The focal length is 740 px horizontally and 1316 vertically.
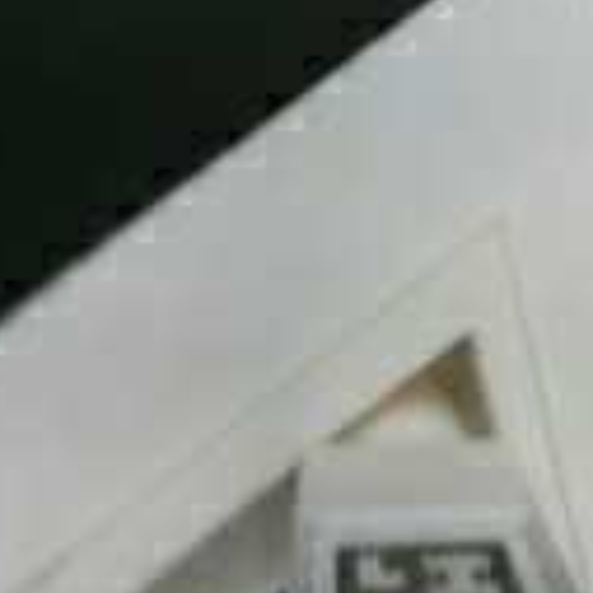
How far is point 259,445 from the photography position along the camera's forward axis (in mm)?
107

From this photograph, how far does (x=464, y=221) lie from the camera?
0.10 m

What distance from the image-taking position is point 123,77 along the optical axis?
0.433 ft

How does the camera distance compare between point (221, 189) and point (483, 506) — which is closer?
point (483, 506)

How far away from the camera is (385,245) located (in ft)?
0.34

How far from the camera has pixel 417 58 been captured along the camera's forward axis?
10.2 centimetres

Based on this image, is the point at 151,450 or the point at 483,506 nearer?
the point at 483,506

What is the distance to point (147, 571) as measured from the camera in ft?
0.36

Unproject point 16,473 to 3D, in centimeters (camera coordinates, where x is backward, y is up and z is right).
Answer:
(-10.9, -1.4, -3.9)

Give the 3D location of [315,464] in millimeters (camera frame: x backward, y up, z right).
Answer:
(-101, -13, 3)

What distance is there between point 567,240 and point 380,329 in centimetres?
2.8

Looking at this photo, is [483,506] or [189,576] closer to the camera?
[483,506]

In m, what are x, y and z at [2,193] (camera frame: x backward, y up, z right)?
(-0.135, 0.010, -0.050)

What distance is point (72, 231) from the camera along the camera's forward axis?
13.4 centimetres

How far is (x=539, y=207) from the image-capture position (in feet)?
0.34

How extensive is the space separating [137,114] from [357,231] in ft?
0.15

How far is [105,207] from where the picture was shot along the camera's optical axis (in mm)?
134

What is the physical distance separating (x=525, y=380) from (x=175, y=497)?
52 mm

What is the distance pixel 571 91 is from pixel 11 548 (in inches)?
3.44

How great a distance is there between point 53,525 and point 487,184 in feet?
0.22

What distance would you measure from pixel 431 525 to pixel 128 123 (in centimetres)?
7.5
